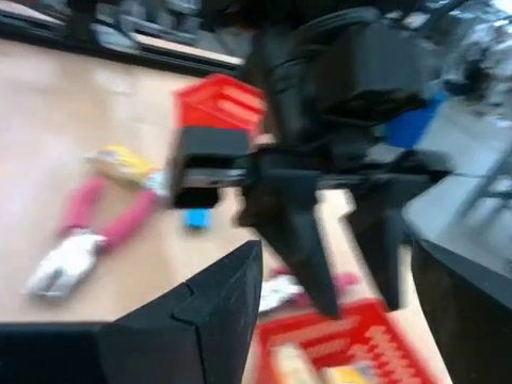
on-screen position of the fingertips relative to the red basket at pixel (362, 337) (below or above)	above
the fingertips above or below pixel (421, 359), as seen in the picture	above
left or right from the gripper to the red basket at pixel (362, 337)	right
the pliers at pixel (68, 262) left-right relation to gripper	left
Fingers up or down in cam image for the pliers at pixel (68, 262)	down
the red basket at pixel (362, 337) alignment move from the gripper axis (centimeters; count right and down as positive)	[3.4, 14.0]
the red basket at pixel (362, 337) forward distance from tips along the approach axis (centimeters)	11.3
